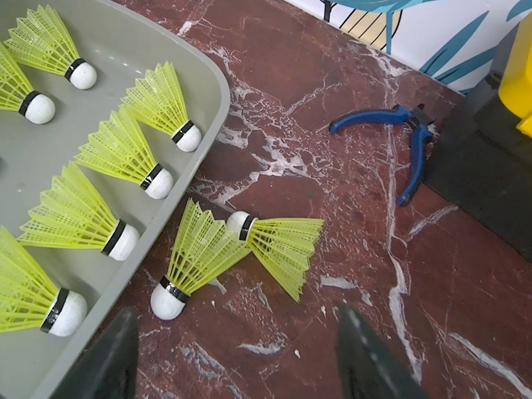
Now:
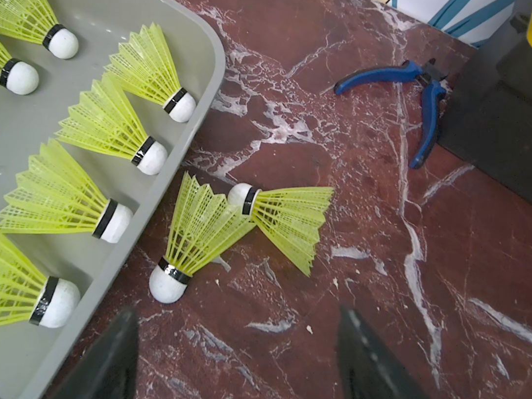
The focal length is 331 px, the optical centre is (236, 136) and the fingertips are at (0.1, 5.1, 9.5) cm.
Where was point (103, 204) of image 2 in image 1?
[112, 224]
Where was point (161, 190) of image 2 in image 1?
[167, 213]
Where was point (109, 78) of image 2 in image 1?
[125, 109]
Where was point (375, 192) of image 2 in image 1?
[364, 226]
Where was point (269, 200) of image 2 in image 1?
[264, 228]
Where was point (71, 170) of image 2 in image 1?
[87, 191]
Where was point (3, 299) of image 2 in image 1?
[20, 306]
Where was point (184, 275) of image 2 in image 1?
[183, 293]
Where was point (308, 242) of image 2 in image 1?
[299, 269]
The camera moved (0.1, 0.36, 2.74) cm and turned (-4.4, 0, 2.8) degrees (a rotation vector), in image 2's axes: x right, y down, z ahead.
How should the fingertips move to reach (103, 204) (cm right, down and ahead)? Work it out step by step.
In image 1: (112, 224)
Lens distortion: small
With the camera's turn undone = (112, 224) rotated by (4.4, 0, -2.8) degrees = (118, 203)
Parallax in x = 118 − 103 = 15 px
Pixels from centre = 118 − 236 = -118 px
Depth = (focal length × move right − pixels from centre × move ahead) ÷ parallax = (331 × 0.1 − (-118) × 2.74) ÷ 15 = (33.1 − (-323.32)) ÷ 15 = 356.42 ÷ 15 = 23.8 cm
Right of the camera ≈ -9.6 cm
Down from the camera ≈ 4.6 cm
From the fingertips = (right, down, depth) − fingertips = (-9.6, 4.6, 23.8) − (0.1, 5.1, 9.5) = (-9.7, -0.5, 14.3) cm
Is that point where the fingertips would close? no
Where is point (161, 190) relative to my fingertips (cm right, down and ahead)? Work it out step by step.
In image 1: (167, 213)
Lens distortion: small, but non-square pixels can throw off triangulation
Depth ≈ 20.9 cm
Right of the camera ≈ -4.7 cm
Down from the camera ≈ 3.2 cm
From the fingertips = (right, down, depth) − fingertips = (-4.7, 3.2, 20.9) − (0.1, 5.1, 9.5) = (-4.8, -1.9, 11.4) cm
Is that point where the fingertips would close? no
